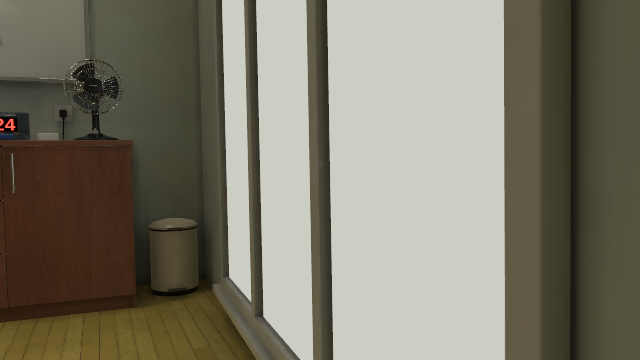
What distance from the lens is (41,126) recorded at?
270.0 cm

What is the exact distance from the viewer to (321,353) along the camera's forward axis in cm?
105.3

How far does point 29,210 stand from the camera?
7.415ft

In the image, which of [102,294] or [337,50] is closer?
[337,50]

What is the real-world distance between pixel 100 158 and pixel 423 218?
200.6cm

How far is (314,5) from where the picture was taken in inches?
40.29

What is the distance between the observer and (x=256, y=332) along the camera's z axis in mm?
1603

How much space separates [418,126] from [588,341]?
0.35 metres

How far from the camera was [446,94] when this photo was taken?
25.80 inches

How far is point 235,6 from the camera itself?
1.88 m

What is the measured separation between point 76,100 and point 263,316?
5.019 feet

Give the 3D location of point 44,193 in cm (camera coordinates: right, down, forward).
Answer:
(-122.3, 6.0, 227.8)

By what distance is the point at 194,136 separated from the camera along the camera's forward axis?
2.97 metres

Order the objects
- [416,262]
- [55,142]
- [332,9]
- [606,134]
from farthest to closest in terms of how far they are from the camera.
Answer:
1. [55,142]
2. [332,9]
3. [416,262]
4. [606,134]

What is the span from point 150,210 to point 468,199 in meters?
2.56

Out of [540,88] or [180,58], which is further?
[180,58]

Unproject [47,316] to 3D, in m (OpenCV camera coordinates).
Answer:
(-1.236, 0.619, 2.328)

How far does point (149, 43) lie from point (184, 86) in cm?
29.7

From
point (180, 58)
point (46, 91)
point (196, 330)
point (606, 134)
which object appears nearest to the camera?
point (606, 134)

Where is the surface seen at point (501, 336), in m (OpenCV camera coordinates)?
(0.202, 0.174, 0.572)

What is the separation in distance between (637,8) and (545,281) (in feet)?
0.82

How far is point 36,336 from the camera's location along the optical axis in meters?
2.07
